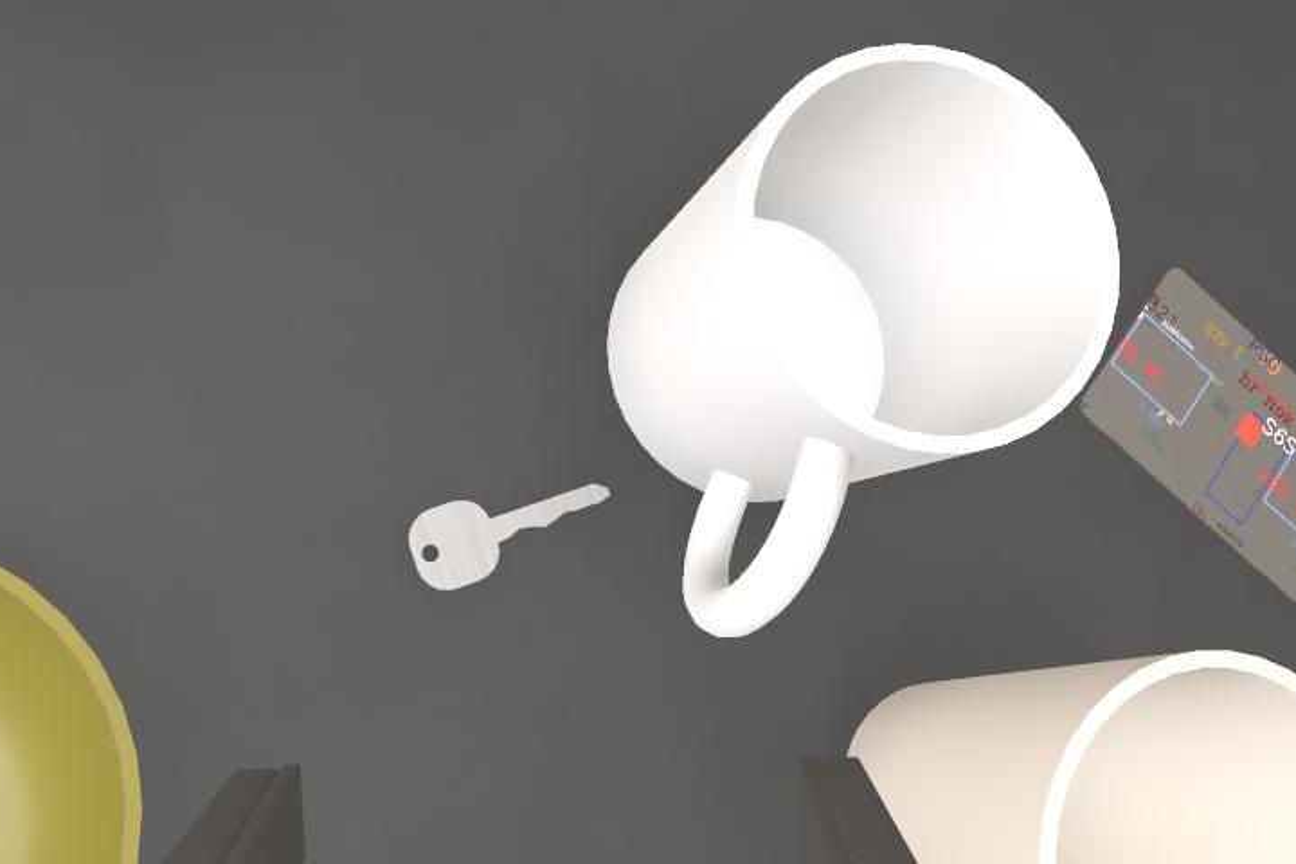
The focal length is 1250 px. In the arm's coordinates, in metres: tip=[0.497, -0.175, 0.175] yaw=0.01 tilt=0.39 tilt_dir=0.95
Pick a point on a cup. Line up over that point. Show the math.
Cup: at (1143, 774)
Spot straight below the gripper: (453, 727)
Offset right in the picture ≈ 0.145 m
Offset up in the picture ≈ -0.012 m
Picture right, in the arm's axes = (cos(yaw), sin(yaw)) = (cos(0.01), sin(0.01)) = (1.000, 0.010)
Picture up, in the arm's axes = (-sin(yaw), cos(yaw)) = (-0.010, 1.000)
Move = offset right · picture right + offset up · picture up = 0.145 · (1.000, 0.010) + (-0.012) · (-0.010, 1.000) = (0.145, -0.011) m
Goal = tip + move = (0.497, -0.175) + (0.145, -0.011) = (0.642, -0.186) m
Distance to move = √(0.145² + (-0.011)²) = 0.145 m
Lined up already (within 0.02 m)? 0.145 ≥ 0.02, so no
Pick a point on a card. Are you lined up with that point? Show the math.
Card: at (1233, 434)
Spot straight below the gripper: (453, 727)
Offset right in the picture ≈ 0.215 m
Offset up in the picture ≈ 0.070 m
Picture right, in the arm's axes = (cos(yaw), sin(yaw)) = (cos(0.01), sin(0.01)) = (1.000, 0.010)
Picture up, in the arm's axes = (-sin(yaw), cos(yaw)) = (-0.010, 1.000)
Move = offset right · picture right + offset up · picture up = 0.215 · (1.000, 0.010) + 0.070 · (-0.010, 1.000) = (0.214, 0.072) m
Goal = tip + move = (0.497, -0.175) + (0.214, 0.072) = (0.711, -0.103) m
Distance to move = √(0.214² + 0.072²) = 0.226 m
Lined up (within 0.02 m)? 0.226 ≥ 0.02, so no
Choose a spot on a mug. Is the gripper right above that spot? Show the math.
Mug: at (879, 287)
Spot straight below the gripper: (453, 727)
Offset right in the picture ≈ 0.105 m
Offset up in the picture ≈ 0.104 m
Picture right, in the arm's axes = (cos(yaw), sin(yaw)) = (cos(0.01), sin(0.01)) = (1.000, 0.010)
Picture up, in the arm's axes = (-sin(yaw), cos(yaw)) = (-0.010, 1.000)
Move = offset right · picture right + offset up · picture up = 0.105 · (1.000, 0.010) + 0.104 · (-0.010, 1.000) = (0.104, 0.105) m
Goal = tip + move = (0.497, -0.175) + (0.104, 0.105) = (0.601, -0.070) m
Distance to move = √(0.104² + 0.105²) = 0.148 m
Lined up (within 0.02 m)? 0.148 ≥ 0.02, so no
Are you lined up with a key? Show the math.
Key: at (481, 535)
Spot straight below the gripper: (453, 727)
Offset right in the picture ≈ 0.005 m
Offset up in the picture ≈ 0.043 m
Picture right, in the arm's axes = (cos(yaw), sin(yaw)) = (cos(0.01), sin(0.01)) = (1.000, 0.010)
Picture up, in the arm's axes = (-sin(yaw), cos(yaw)) = (-0.010, 1.000)
Move = offset right · picture right + offset up · picture up = 0.005 · (1.000, 0.010) + 0.043 · (-0.010, 1.000) = (0.005, 0.043) m
Goal = tip + move = (0.497, -0.175) + (0.005, 0.043) = (0.502, -0.132) m
Distance to move = √(0.005² + 0.043²) = 0.043 m
Lined up (within 0.02 m)? 0.043 ≥ 0.02, so no
